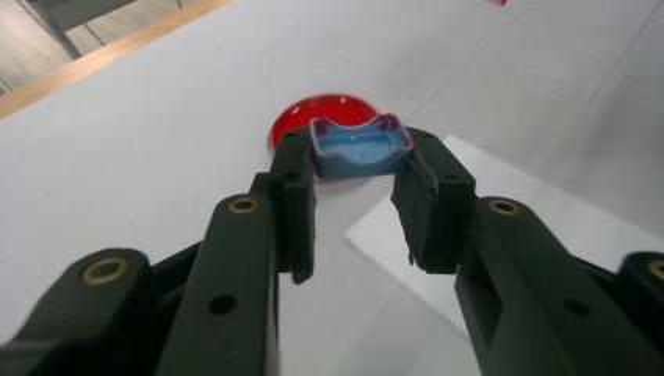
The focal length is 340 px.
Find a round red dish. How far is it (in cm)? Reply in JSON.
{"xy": [342, 107], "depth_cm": 24.4}
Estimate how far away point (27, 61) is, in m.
1.684
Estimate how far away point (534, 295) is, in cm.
5.1
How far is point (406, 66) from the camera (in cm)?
28.9
